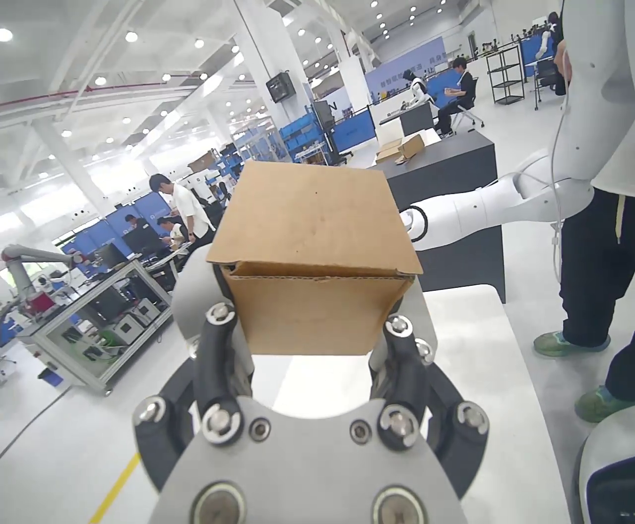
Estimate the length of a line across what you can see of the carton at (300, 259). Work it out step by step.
Physical span ≈ 8.5 cm
Opposite edges: (207, 255), (420, 265)
Span in the image = √((420 − 207)² + (265 − 255)²) = 213 px
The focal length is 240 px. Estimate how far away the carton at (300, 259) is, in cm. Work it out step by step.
Distance = focal length × physical span / span in the image = 240 × 8.5 / 213 = 9.6 cm
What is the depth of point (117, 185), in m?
6.787
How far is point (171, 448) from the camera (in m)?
0.064
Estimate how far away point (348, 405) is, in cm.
56.5
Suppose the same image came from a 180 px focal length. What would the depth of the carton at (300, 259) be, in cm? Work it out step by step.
Distance = focal length × physical span / span in the image = 180 × 8.5 / 213 = 7.2 cm
